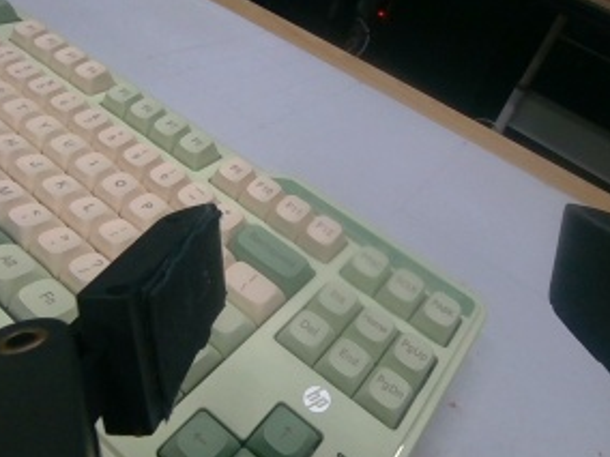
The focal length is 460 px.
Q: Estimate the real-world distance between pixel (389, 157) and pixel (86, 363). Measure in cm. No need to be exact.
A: The distance from pixel (389, 157) to pixel (86, 363) is 32 centimetres.
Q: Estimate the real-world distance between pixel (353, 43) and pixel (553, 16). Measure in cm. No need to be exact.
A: The distance from pixel (353, 43) to pixel (553, 16) is 75 centimetres.
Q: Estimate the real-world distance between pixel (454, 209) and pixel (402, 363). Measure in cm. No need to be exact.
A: The distance from pixel (454, 209) to pixel (402, 363) is 18 centimetres.
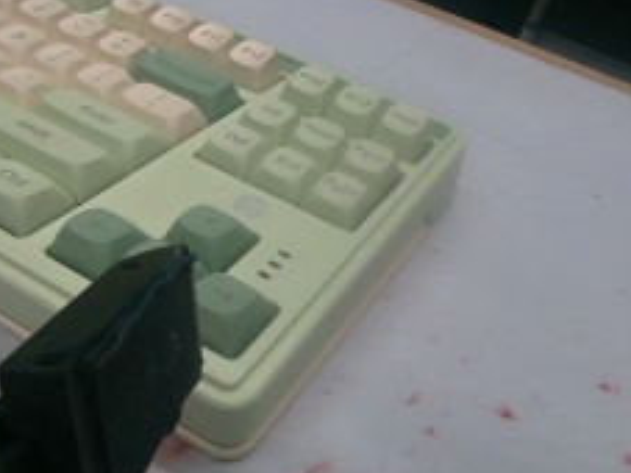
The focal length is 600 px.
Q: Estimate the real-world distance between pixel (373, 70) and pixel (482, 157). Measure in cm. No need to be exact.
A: The distance from pixel (373, 70) to pixel (482, 157) is 9 centimetres.
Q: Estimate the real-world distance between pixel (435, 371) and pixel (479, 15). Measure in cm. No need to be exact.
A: The distance from pixel (435, 371) to pixel (479, 15) is 167 centimetres.
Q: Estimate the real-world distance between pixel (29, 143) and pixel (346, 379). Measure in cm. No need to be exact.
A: The distance from pixel (29, 143) to pixel (346, 379) is 11 centimetres.
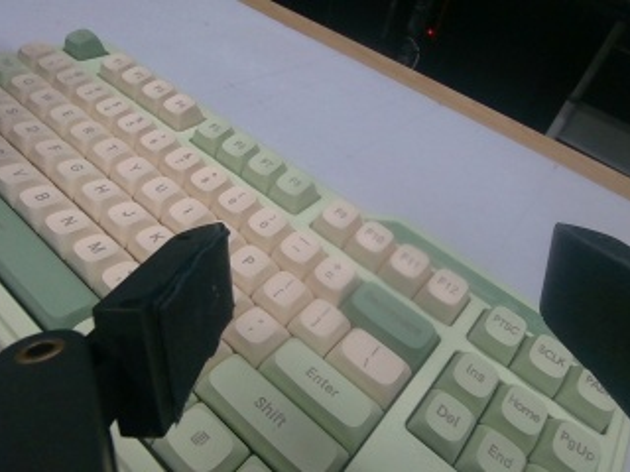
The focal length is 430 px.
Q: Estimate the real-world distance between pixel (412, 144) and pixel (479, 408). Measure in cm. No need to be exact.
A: The distance from pixel (412, 144) to pixel (479, 408) is 23 centimetres.
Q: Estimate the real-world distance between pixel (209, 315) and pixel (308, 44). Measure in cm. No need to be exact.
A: The distance from pixel (209, 315) to pixel (308, 44) is 41 centimetres.
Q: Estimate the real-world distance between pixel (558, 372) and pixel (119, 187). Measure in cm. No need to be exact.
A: The distance from pixel (558, 372) to pixel (119, 187) is 20 centimetres.
